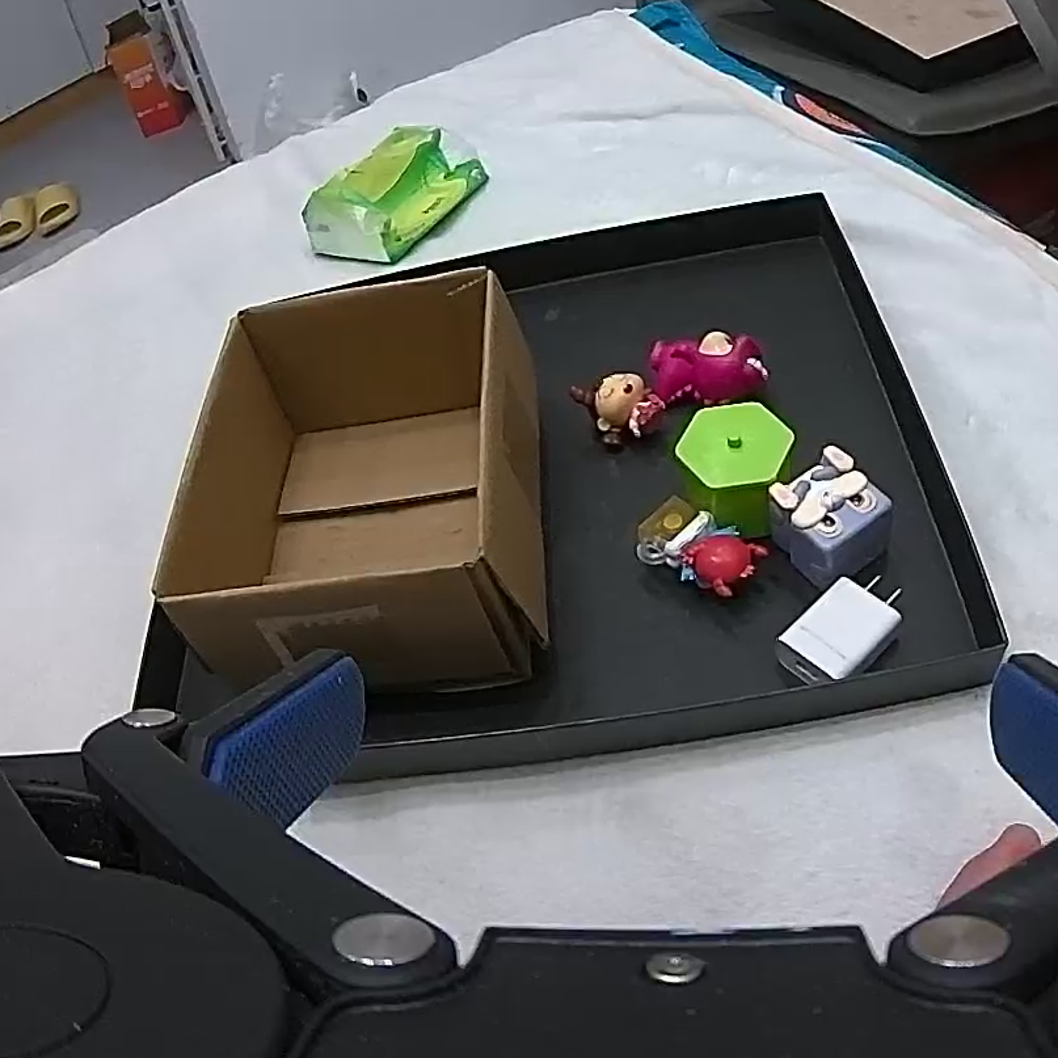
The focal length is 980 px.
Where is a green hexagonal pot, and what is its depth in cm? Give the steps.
Location: (733, 460)
Edges: (674, 447), (779, 477)
Size in pixels = √((779 - 674)² + (477 - 447)²) = 109 px
Real size ≈ 5.0 cm
Depth = focal length · real size / size in pixels = 980 · 5.0 / 109 = 45.0 cm
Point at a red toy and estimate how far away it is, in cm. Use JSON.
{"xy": [720, 561], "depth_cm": 42.8}
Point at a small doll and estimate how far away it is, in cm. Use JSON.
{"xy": [622, 404], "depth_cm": 50.1}
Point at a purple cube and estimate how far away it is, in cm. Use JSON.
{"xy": [831, 522], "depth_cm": 42.0}
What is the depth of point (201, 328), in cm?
66.3
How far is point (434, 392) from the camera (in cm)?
51.5
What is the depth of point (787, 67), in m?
0.86
